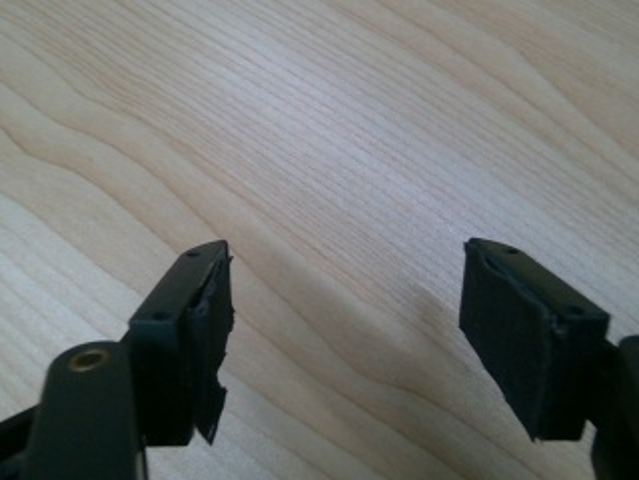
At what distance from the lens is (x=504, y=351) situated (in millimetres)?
81

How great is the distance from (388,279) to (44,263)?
10.6cm

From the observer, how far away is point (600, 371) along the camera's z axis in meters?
0.067

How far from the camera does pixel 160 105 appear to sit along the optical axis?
14.8cm

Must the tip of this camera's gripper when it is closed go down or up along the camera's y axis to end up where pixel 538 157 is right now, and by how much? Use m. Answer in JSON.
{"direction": "up", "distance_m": 0.032}

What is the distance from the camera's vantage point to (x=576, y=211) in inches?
5.15

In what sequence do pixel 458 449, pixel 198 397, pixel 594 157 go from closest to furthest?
pixel 198 397, pixel 458 449, pixel 594 157

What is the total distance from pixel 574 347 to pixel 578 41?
0.125 meters

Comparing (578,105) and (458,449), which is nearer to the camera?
(458,449)

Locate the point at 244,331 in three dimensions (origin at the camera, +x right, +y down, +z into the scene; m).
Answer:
(-0.022, 0.026, 0.125)

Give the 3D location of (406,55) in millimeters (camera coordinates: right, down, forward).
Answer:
(30, -63, 148)

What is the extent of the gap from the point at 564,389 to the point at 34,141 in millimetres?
167

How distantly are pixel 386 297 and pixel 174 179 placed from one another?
76 mm

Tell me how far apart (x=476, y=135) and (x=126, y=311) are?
0.397 ft

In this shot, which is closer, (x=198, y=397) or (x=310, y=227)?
(x=198, y=397)

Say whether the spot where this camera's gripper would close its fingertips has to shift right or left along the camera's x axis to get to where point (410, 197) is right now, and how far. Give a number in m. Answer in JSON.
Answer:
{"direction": "right", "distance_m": 0.021}

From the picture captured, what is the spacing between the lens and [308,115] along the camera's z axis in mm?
143

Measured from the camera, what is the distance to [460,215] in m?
0.132

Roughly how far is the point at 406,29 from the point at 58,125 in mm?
125

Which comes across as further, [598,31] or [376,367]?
[598,31]

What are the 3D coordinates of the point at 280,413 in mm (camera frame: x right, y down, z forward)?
(-11, 47, 118)

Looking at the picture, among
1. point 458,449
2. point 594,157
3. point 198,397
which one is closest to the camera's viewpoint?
point 198,397

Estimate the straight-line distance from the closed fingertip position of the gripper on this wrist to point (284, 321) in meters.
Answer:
0.027

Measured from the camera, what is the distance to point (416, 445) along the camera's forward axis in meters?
0.114

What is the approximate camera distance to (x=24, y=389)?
0.402ft

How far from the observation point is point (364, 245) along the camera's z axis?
0.130 m

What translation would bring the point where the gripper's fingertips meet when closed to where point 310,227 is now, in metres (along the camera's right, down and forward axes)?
(-0.009, -0.010, 0.020)
